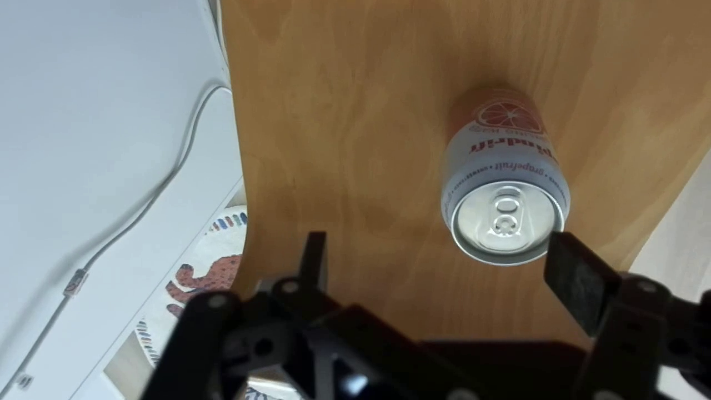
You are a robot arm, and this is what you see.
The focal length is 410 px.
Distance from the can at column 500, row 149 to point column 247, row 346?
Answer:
Approx. 0.165 m
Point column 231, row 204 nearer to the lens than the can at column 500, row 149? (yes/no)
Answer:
No
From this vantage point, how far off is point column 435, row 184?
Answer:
Approx. 0.349 m
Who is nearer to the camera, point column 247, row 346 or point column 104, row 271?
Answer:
Point column 247, row 346
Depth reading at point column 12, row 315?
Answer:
Approx. 0.459 m
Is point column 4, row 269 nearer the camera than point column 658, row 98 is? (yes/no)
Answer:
No
